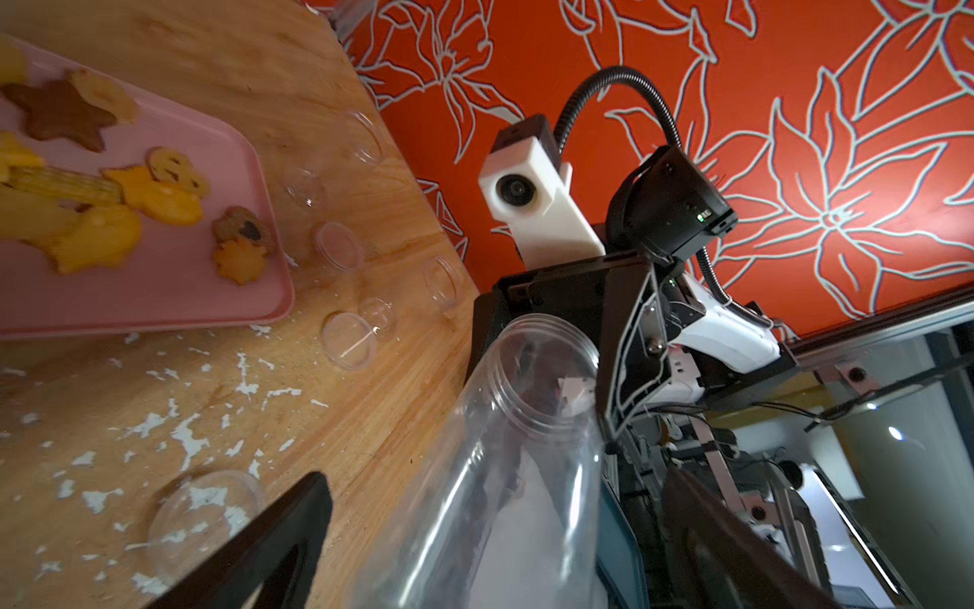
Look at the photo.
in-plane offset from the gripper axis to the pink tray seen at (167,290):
left by 26.4 cm, down by 3.3 cm
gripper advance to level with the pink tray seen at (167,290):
18.5 cm
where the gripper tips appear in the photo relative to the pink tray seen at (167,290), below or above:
below
